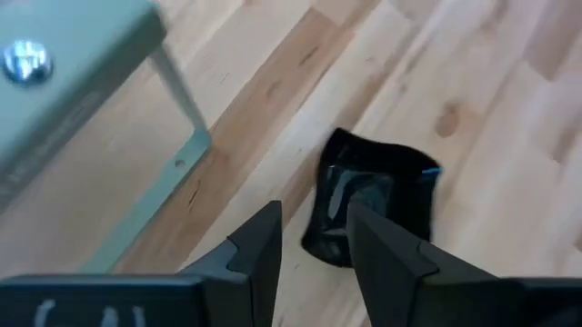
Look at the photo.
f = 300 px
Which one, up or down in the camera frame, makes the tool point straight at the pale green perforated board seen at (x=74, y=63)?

up

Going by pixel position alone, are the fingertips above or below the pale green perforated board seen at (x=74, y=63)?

below

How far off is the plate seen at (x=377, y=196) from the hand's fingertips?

around 12.9 cm

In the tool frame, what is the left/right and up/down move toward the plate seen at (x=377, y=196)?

right by 5.5 cm; down by 4.4 cm

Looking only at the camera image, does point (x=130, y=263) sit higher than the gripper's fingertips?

no

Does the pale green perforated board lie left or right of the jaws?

left

